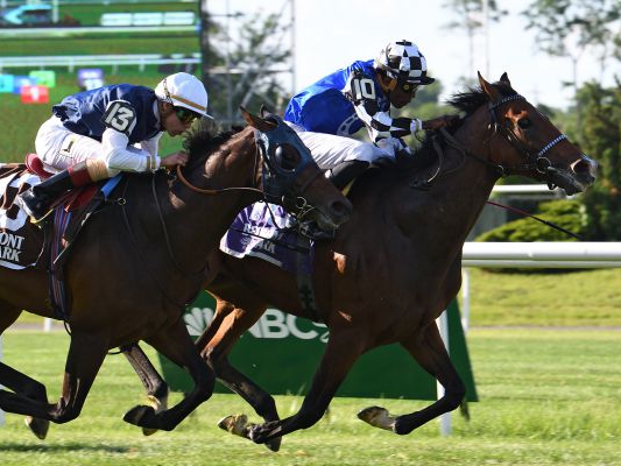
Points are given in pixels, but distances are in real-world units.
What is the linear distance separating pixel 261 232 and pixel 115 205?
1133mm

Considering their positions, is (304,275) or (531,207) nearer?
(304,275)

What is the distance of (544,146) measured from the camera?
13285mm

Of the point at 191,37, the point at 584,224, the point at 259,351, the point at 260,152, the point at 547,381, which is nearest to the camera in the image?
the point at 260,152

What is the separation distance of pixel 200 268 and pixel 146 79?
24.8 m

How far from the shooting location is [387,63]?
13.9 m

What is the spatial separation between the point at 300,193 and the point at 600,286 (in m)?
32.2

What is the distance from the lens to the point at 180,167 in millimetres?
13115

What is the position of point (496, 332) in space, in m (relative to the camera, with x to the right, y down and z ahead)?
(2.42, 1.29, 36.38)

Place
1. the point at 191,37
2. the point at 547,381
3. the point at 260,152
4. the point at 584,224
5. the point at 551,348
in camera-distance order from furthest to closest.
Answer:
1. the point at 584,224
2. the point at 191,37
3. the point at 551,348
4. the point at 547,381
5. the point at 260,152

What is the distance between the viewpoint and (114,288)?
1268 centimetres

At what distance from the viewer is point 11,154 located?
3811cm

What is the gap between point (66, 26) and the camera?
125ft

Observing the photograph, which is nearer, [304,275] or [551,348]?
[304,275]

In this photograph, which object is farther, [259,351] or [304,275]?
[259,351]

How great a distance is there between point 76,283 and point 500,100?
2.27m

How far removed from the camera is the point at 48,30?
3830 cm

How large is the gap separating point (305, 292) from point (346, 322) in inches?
20.8

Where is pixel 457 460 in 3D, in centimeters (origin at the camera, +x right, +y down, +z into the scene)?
(70, 109, 1337)

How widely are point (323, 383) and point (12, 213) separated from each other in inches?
69.2

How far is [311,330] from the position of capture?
1697 cm

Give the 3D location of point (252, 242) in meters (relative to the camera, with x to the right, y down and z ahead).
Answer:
(-0.29, 0.05, 14.09)

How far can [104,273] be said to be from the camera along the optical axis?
12786mm
